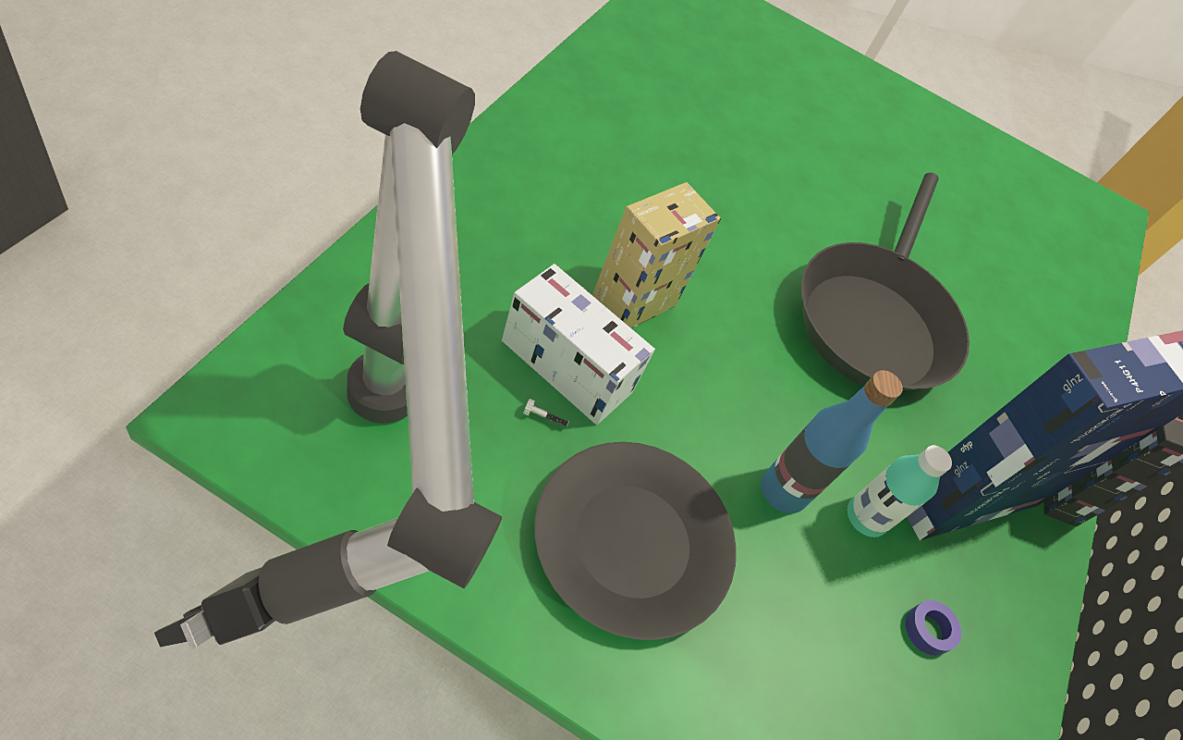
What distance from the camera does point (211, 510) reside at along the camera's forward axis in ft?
5.257

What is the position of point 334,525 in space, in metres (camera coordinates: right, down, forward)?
(-0.253, 0.153, 0.841)

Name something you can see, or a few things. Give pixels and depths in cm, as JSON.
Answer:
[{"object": "pan", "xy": [884, 310], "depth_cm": 118.8}]

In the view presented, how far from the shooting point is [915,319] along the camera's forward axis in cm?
119.3

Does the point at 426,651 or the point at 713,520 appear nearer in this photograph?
the point at 713,520

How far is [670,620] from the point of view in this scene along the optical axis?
0.854 meters

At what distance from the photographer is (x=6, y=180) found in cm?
169.9

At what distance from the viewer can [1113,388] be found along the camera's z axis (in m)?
0.767

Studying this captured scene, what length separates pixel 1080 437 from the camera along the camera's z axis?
0.813m

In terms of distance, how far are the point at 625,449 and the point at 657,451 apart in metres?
0.037

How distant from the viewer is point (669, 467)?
0.951 m

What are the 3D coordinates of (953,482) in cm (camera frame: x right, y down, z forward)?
(39.5, 12.3, 93.3)

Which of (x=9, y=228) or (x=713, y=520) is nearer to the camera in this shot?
(x=713, y=520)

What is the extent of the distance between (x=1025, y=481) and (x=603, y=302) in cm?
51.2

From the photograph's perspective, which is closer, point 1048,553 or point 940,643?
point 940,643

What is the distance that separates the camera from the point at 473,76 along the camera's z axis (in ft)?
8.063

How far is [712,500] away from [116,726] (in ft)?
3.569

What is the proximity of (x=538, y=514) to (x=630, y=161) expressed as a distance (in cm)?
58.8
